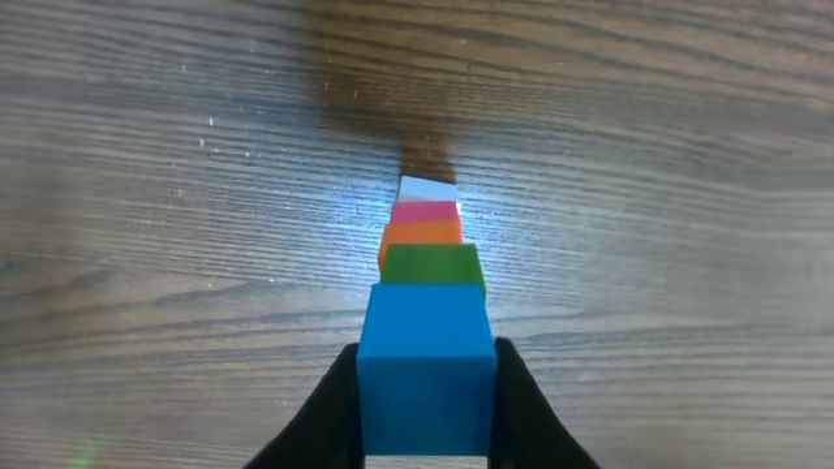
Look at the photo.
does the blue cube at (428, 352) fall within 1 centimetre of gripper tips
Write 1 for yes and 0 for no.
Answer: 0
